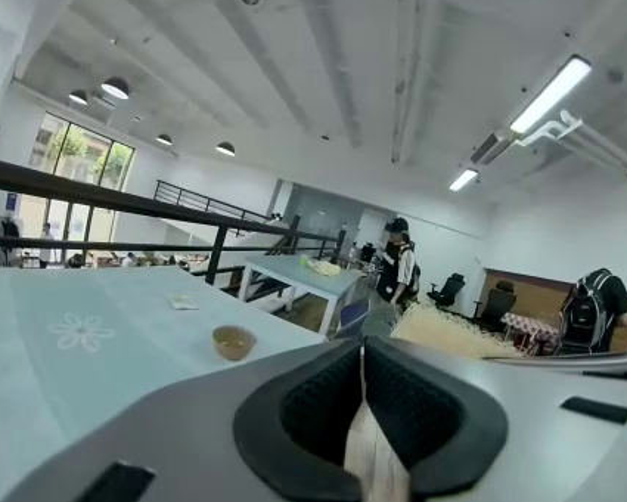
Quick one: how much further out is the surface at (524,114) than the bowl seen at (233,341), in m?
0.72 m.
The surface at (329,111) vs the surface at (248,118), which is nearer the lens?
The surface at (329,111).
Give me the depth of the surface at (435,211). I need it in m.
5.04 m.
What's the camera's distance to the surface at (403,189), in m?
5.24 m.
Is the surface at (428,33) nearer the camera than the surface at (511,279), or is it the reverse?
The surface at (428,33).
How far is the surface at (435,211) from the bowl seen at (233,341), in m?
5.70 m.
